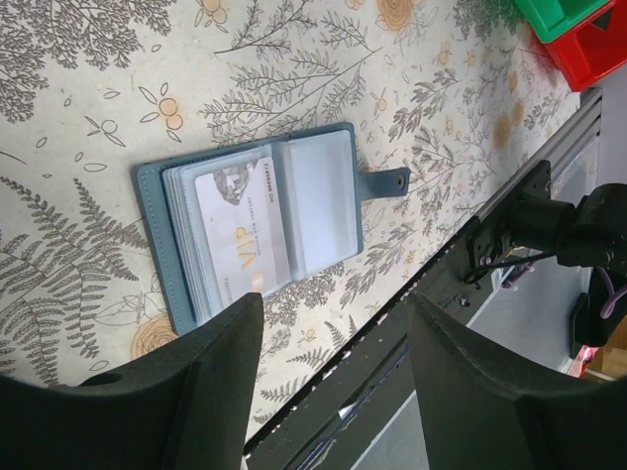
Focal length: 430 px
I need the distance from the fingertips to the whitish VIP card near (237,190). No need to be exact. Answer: It measures 0.13m.
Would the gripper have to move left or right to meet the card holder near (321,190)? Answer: Confirmed: left.
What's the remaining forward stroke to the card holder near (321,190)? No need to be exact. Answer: Something like 0.14m.
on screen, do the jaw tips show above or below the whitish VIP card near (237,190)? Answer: The jaw tips appear below the whitish VIP card near (237,190) in the image.
